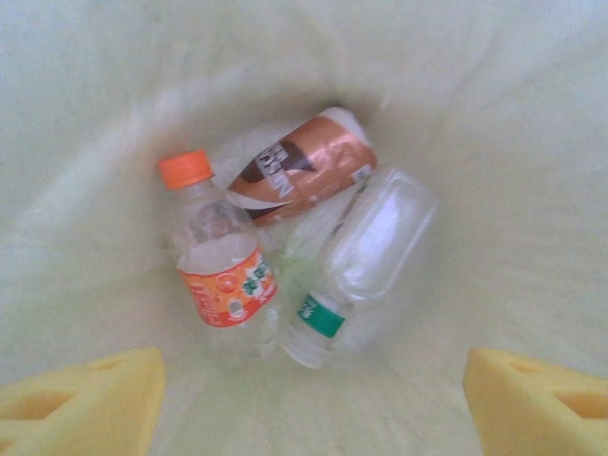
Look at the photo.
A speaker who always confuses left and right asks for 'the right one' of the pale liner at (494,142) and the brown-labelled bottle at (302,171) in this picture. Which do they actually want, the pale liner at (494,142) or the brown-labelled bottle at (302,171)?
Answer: The brown-labelled bottle.
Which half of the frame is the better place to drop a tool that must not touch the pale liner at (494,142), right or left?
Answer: Left.
